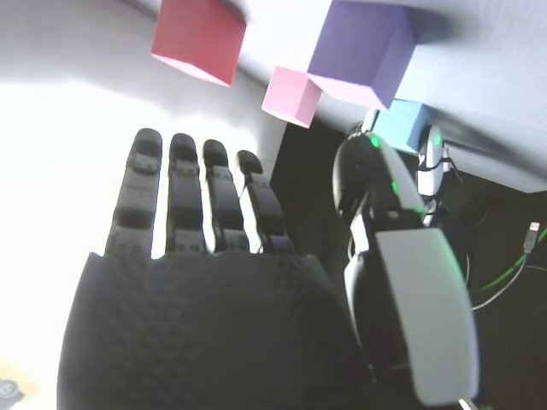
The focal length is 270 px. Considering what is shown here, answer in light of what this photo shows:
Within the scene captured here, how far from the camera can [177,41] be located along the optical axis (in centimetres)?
23.4

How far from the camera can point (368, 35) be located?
0.517 ft

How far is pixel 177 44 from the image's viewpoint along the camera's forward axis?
0.769 feet

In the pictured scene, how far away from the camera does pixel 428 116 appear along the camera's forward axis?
335 millimetres

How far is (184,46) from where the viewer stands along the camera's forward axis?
232 mm

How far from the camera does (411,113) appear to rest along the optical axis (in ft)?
1.043

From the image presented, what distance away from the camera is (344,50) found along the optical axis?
16.5 cm

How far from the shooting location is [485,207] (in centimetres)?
70.1

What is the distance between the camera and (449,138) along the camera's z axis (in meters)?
0.418
